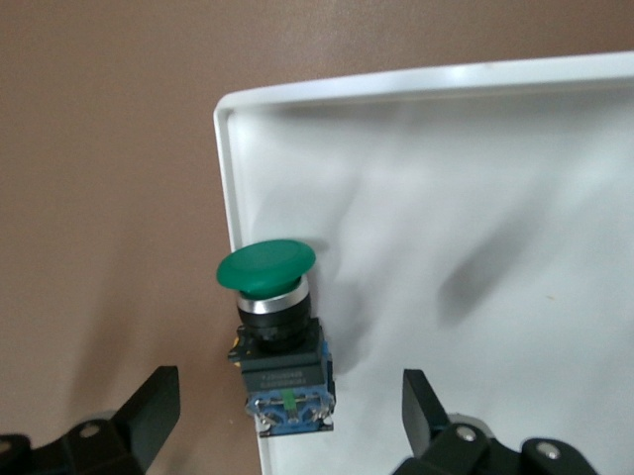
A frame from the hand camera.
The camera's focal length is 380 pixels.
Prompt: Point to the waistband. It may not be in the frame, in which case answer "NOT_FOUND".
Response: NOT_FOUND

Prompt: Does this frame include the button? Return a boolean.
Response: true

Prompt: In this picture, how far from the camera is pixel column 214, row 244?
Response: 24.8 centimeters

